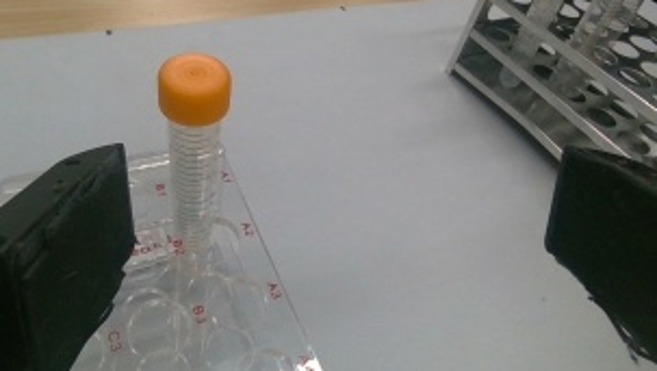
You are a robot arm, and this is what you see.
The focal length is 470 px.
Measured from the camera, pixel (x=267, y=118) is 0.303 meters away.
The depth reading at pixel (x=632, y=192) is 0.080 meters.
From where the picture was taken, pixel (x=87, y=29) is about 0.355 meters away.
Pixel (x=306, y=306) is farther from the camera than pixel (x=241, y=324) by 0.085 meters.
